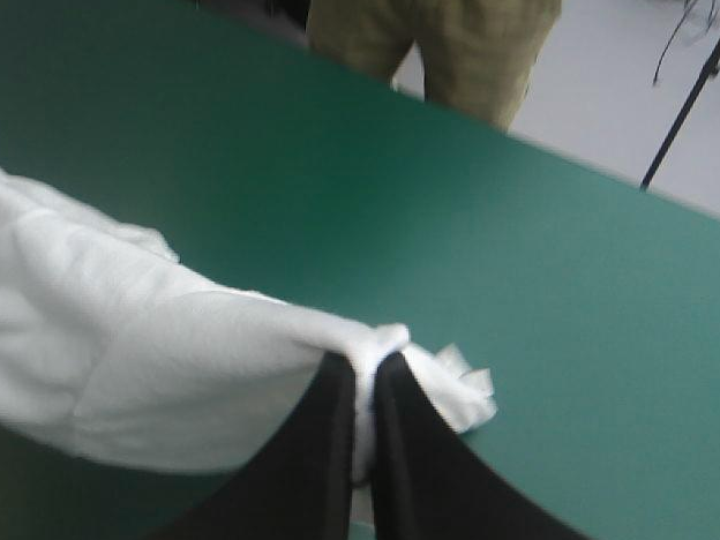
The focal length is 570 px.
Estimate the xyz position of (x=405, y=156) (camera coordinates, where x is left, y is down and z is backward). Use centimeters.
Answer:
(-5.0, -12.4, -61.4)

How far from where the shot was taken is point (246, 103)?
625 millimetres

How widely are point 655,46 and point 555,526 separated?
7.843 ft

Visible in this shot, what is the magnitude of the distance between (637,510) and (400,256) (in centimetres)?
28.0

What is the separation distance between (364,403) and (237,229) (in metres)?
0.450

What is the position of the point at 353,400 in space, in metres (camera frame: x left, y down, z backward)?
(0.001, 0.022, -0.098)

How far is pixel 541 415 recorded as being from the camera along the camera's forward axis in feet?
1.594

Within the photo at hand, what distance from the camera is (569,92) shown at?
1.870 m

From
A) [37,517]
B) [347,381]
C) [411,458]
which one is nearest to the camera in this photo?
[411,458]

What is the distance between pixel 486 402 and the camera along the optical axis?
466 mm

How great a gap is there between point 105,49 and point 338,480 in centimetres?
68.7

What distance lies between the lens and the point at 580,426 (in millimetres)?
486

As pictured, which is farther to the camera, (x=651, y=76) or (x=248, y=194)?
(x=651, y=76)

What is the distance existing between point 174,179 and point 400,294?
9.81 inches

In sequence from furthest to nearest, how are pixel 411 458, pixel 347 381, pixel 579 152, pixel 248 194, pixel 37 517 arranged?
1. pixel 579 152
2. pixel 248 194
3. pixel 37 517
4. pixel 347 381
5. pixel 411 458

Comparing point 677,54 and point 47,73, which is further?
point 677,54

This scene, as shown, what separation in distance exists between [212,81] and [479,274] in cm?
36.4

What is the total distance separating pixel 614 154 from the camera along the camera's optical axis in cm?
176.8

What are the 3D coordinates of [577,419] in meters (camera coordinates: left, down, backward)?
(-0.182, 0.124, -0.488)

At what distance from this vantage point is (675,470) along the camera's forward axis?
478 mm

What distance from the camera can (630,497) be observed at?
0.463 m

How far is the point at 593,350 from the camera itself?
20.55 inches

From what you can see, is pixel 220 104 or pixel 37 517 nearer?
pixel 37 517
